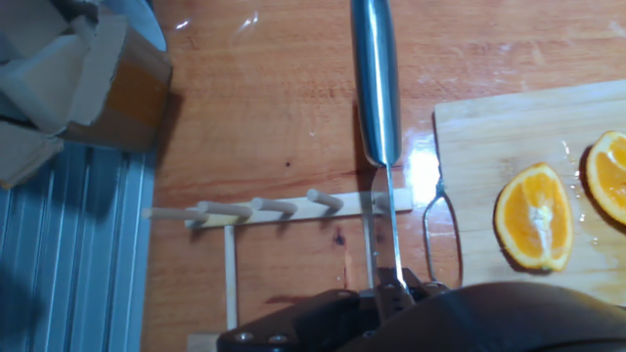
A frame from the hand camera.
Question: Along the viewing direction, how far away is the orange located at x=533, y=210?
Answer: The camera is 32.7 cm from the orange located at x=533, y=210.

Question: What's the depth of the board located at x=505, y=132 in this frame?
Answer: Approximately 37.0 cm.

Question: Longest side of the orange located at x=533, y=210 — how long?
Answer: It's about 7.6 cm long.

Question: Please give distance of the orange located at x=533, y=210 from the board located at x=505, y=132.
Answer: approx 7.5 cm

